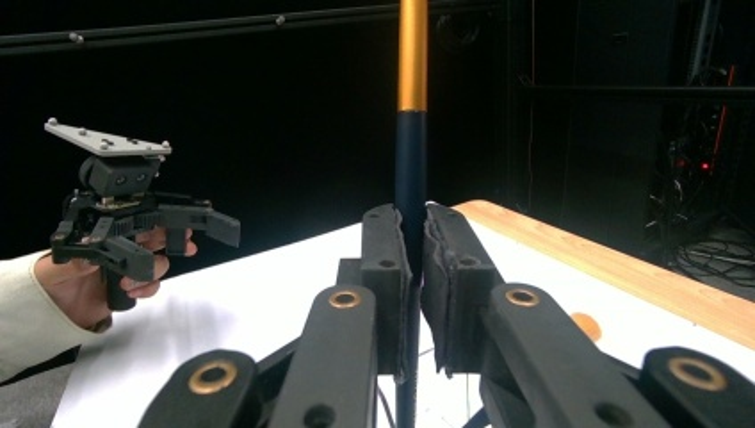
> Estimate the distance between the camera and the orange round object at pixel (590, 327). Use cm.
about 14.6cm
